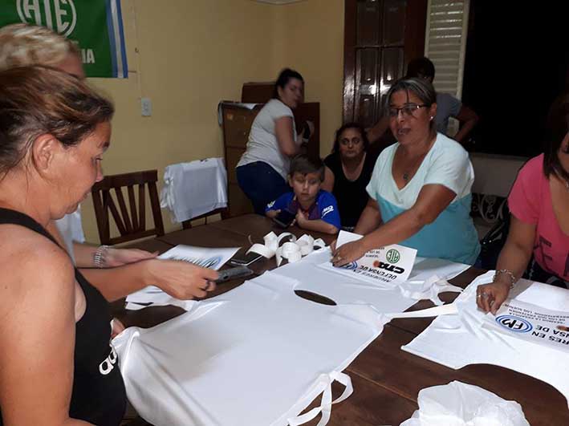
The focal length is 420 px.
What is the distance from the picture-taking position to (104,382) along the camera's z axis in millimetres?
771

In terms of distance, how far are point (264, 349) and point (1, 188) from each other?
586mm

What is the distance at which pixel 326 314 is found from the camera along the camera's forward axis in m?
1.07

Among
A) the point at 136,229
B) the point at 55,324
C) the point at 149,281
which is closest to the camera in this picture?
the point at 55,324

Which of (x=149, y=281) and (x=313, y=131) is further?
(x=313, y=131)

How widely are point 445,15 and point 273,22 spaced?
5.69ft

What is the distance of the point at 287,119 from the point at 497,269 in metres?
1.88

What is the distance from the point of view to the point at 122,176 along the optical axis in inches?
86.6

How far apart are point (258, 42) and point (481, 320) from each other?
385cm

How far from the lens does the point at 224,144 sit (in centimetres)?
397

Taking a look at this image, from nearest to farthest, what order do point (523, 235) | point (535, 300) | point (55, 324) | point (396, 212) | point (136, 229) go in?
point (55, 324)
point (535, 300)
point (523, 235)
point (396, 212)
point (136, 229)

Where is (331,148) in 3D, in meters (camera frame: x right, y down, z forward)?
(0.47, -0.65, 4.23)

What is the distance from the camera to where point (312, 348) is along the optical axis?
925mm

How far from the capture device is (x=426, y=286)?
1.22 m

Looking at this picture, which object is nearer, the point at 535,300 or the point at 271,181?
the point at 535,300

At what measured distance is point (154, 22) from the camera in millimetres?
3385

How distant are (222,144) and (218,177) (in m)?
0.58

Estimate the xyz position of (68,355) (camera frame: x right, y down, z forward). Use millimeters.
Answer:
(-283, 187, 551)

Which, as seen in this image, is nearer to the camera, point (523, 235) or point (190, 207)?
point (523, 235)

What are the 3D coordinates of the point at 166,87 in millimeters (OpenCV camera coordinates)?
(-999, -1067, 3559)

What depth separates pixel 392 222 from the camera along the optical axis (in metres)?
1.42

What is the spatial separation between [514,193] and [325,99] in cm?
303

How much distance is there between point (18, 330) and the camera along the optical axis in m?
0.50
